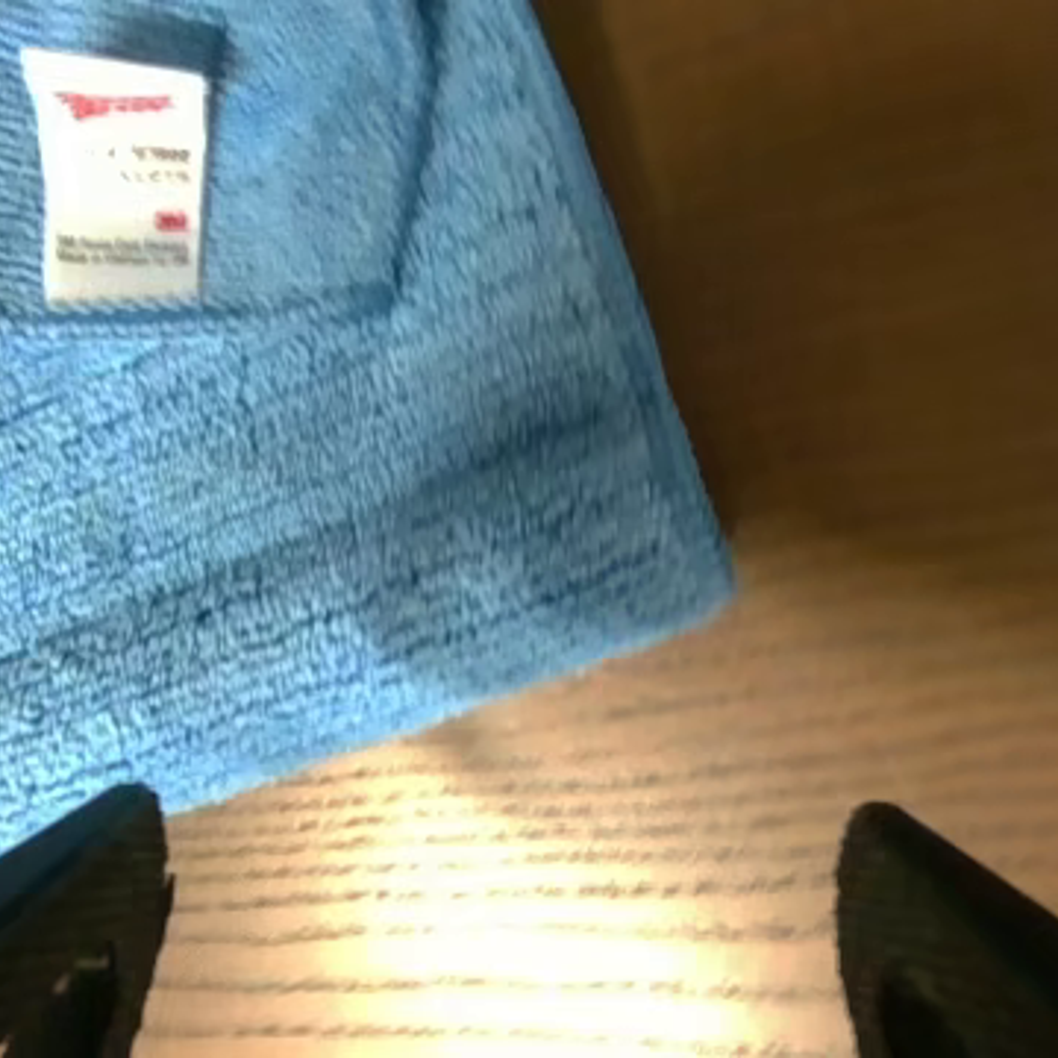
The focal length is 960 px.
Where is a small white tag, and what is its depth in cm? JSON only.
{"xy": [119, 107], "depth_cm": 12.0}
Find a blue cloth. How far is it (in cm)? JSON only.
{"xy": [16, 553], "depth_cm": 15.4}
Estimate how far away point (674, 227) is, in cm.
13.5
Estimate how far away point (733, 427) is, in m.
0.136
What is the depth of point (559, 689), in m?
0.146
